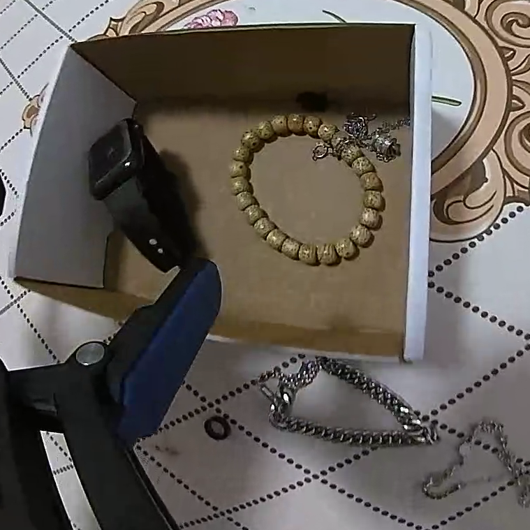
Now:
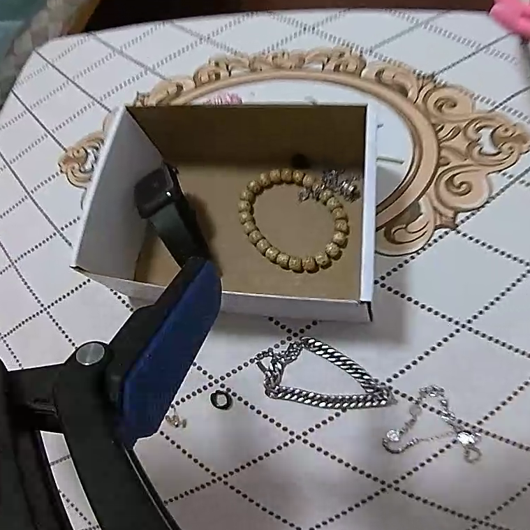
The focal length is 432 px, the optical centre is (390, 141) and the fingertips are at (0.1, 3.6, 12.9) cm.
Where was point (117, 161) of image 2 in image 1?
[62, 120]
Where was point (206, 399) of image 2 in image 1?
[199, 425]
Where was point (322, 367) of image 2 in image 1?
[345, 394]
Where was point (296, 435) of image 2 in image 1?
[313, 474]
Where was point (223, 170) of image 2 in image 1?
[212, 117]
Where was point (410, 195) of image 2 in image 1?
[470, 152]
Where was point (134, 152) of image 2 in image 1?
[87, 105]
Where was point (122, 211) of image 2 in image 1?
[75, 188]
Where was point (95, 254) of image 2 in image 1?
[41, 251]
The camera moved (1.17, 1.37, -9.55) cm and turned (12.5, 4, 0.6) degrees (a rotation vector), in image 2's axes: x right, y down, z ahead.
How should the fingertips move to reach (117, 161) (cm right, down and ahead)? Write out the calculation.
Match in image 1: (62, 120)
Lens distortion: too large to triangulate
Depth by eye: about 25.1 cm
Right of the camera: about -18.5 cm
Down from the camera: about 1.4 cm
Offset = (right, down, depth) - fingertips = (-18.5, 1.4, 25.1) - (0.1, 3.6, 12.9) = (-18.6, -2.2, 12.2) cm
Between the fingers? no
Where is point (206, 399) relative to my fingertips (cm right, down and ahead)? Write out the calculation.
Match in image 1: (199, 425)
Lens distortion: too large to triangulate
Depth by eye: about 22.3 cm
Right of the camera: about -11.9 cm
Down from the camera: about 16.6 cm
Offset = (right, down, depth) - fingertips = (-11.9, 16.6, 22.3) - (0.1, 3.6, 12.9) = (-12.0, 13.0, 9.4) cm
Between the fingers? no
